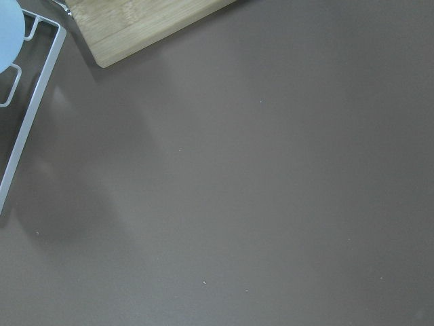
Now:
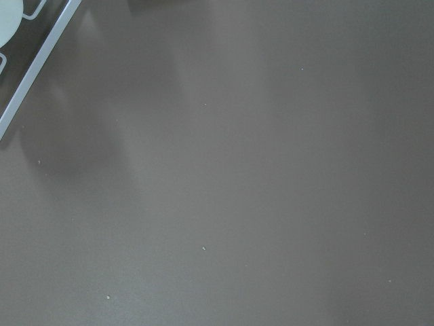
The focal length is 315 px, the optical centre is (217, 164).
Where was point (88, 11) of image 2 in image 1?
[56, 88]
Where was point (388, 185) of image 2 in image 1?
[361, 190]
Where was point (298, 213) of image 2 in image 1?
[284, 233]
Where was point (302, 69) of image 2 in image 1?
[261, 101]
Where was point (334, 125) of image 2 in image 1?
[300, 146]
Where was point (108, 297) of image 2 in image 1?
out of view
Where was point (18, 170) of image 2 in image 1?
[20, 244]
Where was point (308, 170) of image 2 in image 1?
[285, 191]
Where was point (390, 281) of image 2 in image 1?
[382, 278]
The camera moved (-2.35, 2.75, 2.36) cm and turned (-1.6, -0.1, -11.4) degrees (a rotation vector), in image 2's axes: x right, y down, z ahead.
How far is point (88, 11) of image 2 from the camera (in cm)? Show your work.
Same point in image 1: (56, 88)
Lens distortion: small
Without the rotation = (56, 88) rotated by (1.6, 0.1, 11.4) degrees = (75, 48)
Parallax in y = 48 − 11 = 37 px
Pixels from centre = 48 − 164 = -116 px
Depth = (focal length × move down − pixels from centre × move ahead) / parallax = (315 × 2.75 − (-116) × 2.36) / 37 = (866.25 − (-273.76)) / 37 = 1140.01 / 37 = 30.8 cm
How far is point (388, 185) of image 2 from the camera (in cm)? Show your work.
Same point in image 1: (361, 190)
Lens distortion: small
Without the rotation = (361, 190) rotated by (1.6, 0.1, 11.4) degrees = (354, 209)
Parallax in x = 354 − 388 = -34 px
Pixels from centre = 354 − 217 = 137 px
Depth = (focal length × move right − pixels from centre × move ahead) / parallax = (315 × (-2.35) − 137 × 2.36) / (-34) = (-740.25 − 323.32) / (-34) = -1063.57 / (-34) = 31.3 cm
